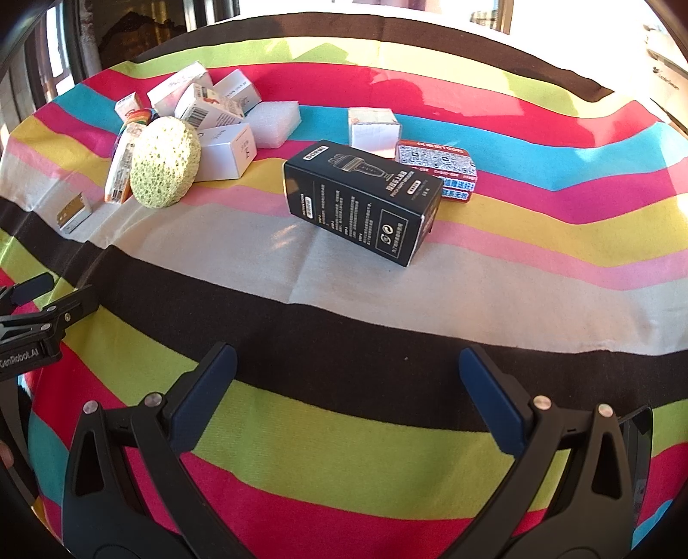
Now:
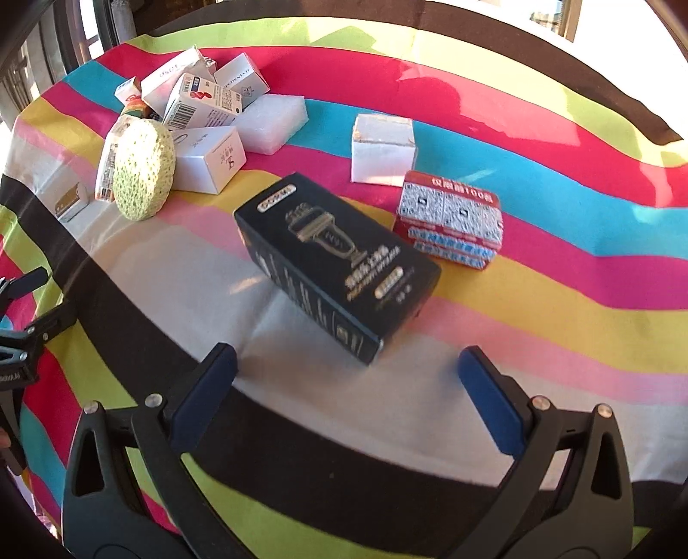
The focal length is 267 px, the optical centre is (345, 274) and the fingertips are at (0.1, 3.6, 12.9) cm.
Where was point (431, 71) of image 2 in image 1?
[396, 74]
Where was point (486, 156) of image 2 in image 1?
[449, 132]
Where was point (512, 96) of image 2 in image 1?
[464, 85]
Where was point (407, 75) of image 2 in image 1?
[377, 79]
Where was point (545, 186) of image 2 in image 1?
[500, 147]
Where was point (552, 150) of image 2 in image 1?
[502, 121]
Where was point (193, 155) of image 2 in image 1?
[219, 143]
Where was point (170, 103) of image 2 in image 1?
[181, 109]
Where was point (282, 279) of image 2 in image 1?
[327, 212]
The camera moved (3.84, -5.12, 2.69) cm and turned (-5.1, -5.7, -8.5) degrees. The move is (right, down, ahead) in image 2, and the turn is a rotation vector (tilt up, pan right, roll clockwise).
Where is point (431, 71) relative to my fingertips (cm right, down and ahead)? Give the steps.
In image 1: (396, 74)
Lens distortion: too large to triangulate
Estimated depth ≈ 18.3 cm
Right of the camera ≈ 7.9 cm
Down from the camera ≈ -18.7 cm
Offset = (right, down, depth) - fingertips = (7.9, -18.7, 18.3) - (0.1, 3.6, 12.9) = (7.8, -22.3, 5.4) cm
Between the fingers? no
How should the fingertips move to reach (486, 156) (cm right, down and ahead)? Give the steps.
In image 1: (449, 132)
Lens distortion: too large to triangulate
Estimated depth ≈ 17.7 cm
Right of the camera ≈ 11.3 cm
Down from the camera ≈ -9.5 cm
Offset = (right, down, depth) - fingertips = (11.3, -9.5, 17.7) - (0.1, 3.6, 12.9) = (11.2, -13.1, 4.8) cm
Between the fingers? no
